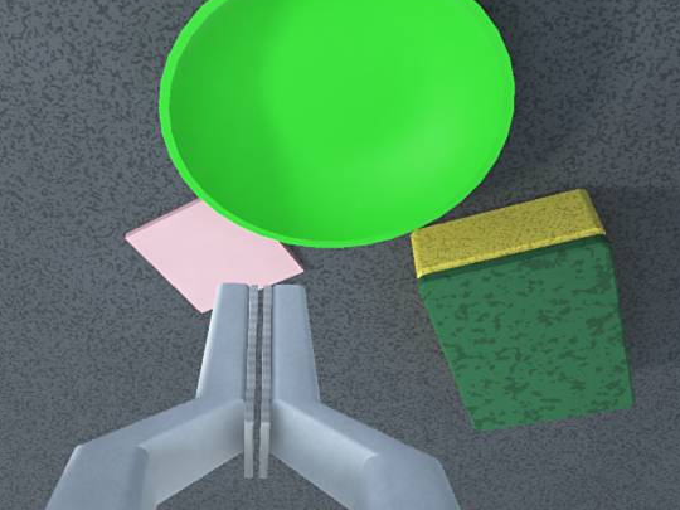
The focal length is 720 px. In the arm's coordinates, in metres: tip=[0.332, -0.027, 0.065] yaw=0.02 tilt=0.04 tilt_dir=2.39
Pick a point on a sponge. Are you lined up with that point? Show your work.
Sponge: at (528, 311)
Going straight down, the gripper lands at: (279, 20)
Error right in the image ~ 0.095 m
Error up in the image ~ -0.098 m
Image right, in the arm's axes = (cos(yaw), sin(yaw)) = (cos(0.02), sin(0.02)) = (1.000, 0.020)
Image up, in the arm's axes = (-sin(yaw), cos(yaw)) = (-0.020, 1.000)
Move = error right * image right + error up * image up = 0.095 * (1.000, 0.020) + (-0.098) * (-0.020, 1.000) = (0.097, -0.096) m
New position = tip + move = (0.332, -0.027) + (0.097, -0.096) = (0.429, -0.123) m
Length of the move = sqrt(0.097**2 + (-0.096)**2) = 0.136 m
Lined up (within 0.02 m)? 0.136 >= 0.02, so no
